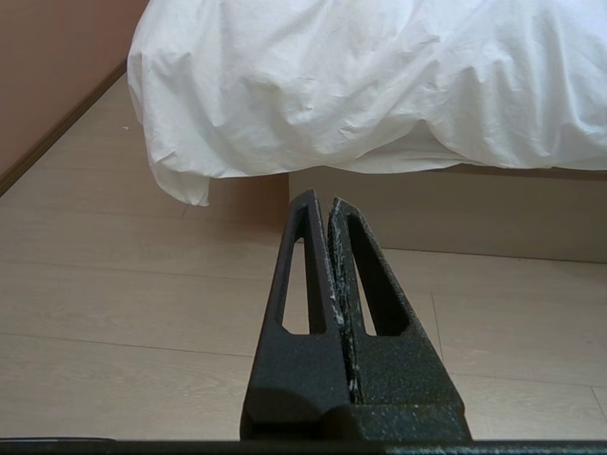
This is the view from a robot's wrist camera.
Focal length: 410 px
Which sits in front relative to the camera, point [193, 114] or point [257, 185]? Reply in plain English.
Point [193, 114] is closer to the camera.
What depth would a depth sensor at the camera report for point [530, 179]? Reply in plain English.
Looks like 84.9 centimeters.
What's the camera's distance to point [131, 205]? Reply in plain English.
116.4 centimeters, roughly.
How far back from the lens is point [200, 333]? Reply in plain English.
Point [200, 333] sits about 85.8 centimeters away.
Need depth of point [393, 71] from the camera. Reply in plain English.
Looks like 60.7 centimeters.
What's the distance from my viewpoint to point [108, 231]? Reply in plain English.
I'd say 108.3 centimeters.
